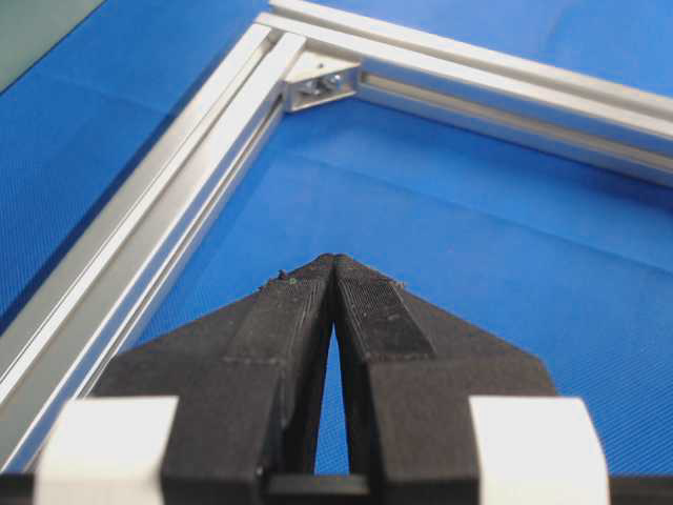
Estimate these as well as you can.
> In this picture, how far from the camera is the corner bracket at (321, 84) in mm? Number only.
322
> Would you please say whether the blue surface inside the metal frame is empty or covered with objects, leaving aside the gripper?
Empty, apart from the gripper
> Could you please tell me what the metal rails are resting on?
The metal rails are resting on a blue surface that looks like fabric.
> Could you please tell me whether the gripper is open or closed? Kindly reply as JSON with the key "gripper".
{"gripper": "closed"}
